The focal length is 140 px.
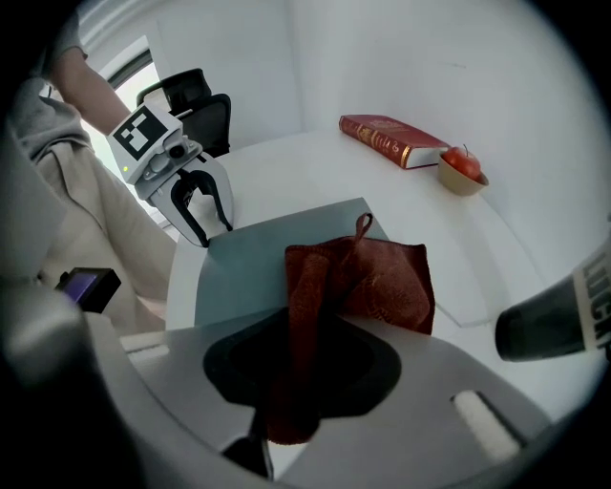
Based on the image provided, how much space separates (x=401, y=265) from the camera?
0.371 ft

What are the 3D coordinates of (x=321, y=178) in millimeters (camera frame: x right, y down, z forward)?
(28, -112, 246)

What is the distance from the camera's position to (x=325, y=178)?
24.4 centimetres

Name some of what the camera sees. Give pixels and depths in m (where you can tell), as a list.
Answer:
- dark red cloth (368, 281)
- grey-blue notebook (249, 264): 0.151 m

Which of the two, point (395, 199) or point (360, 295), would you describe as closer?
point (360, 295)

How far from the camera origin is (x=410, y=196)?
0.201 meters

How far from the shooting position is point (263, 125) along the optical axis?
105.7cm

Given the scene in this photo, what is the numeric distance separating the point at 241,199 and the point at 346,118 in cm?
38.1

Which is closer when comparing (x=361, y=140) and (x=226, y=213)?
(x=226, y=213)

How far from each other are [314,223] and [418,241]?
0.442 ft

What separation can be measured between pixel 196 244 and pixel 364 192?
0.253m

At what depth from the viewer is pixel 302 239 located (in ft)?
0.526

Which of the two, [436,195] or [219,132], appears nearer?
[436,195]

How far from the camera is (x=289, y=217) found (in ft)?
0.595

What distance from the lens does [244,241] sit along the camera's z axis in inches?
6.66

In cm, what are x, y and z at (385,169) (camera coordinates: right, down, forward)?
(15.8, -14.2, 24.9)

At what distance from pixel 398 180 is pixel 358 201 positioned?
12.5 cm

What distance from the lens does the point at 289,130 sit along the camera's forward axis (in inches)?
45.03
